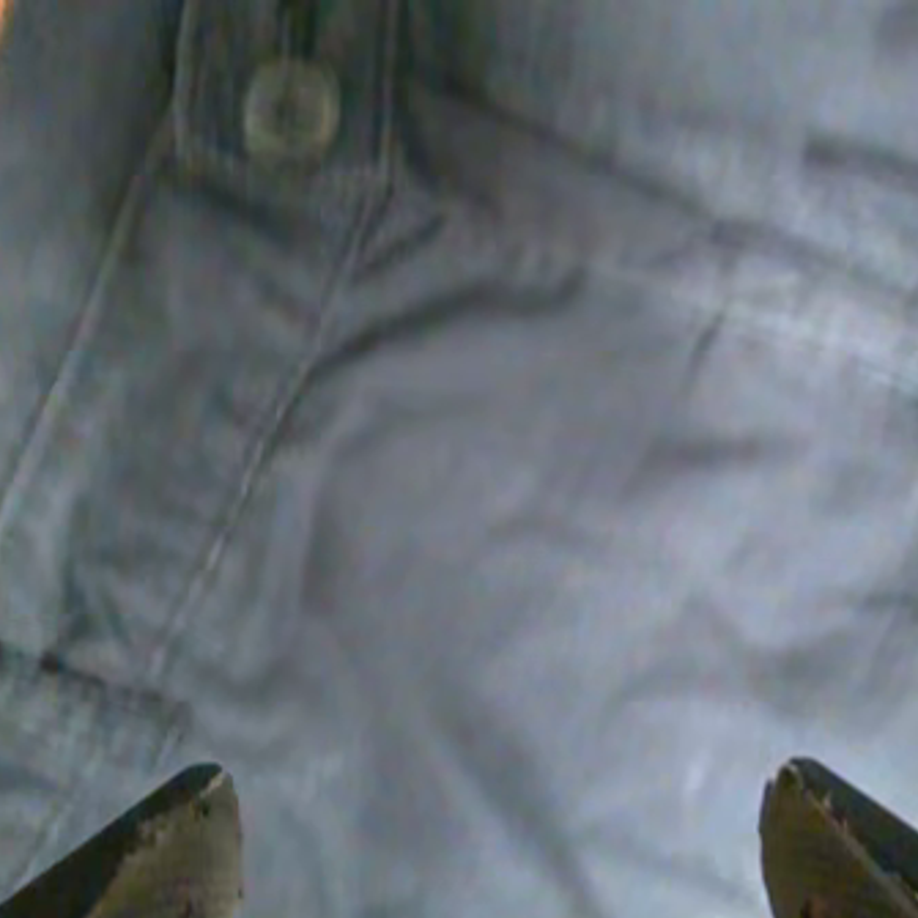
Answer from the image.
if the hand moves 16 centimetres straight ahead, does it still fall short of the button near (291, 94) Nope.
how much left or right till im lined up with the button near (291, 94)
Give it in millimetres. Left 39 millimetres.
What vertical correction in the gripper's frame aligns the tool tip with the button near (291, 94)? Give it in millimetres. Up 66 millimetres.
